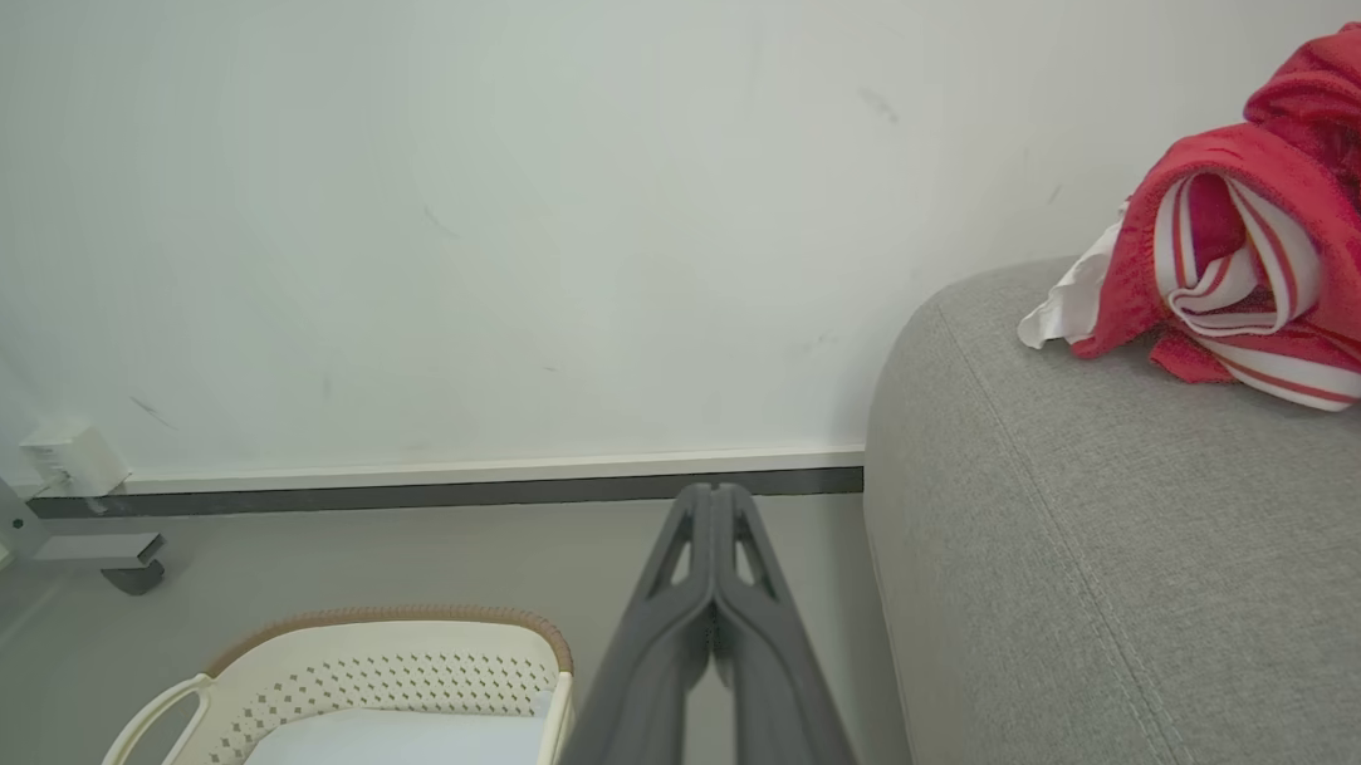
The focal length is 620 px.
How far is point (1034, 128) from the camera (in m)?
0.516
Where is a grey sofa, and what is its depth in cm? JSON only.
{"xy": [1174, 568], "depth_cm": 22.7}
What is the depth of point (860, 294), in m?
0.619
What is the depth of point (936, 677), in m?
0.324
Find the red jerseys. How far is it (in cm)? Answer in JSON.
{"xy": [1287, 226], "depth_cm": 23.3}
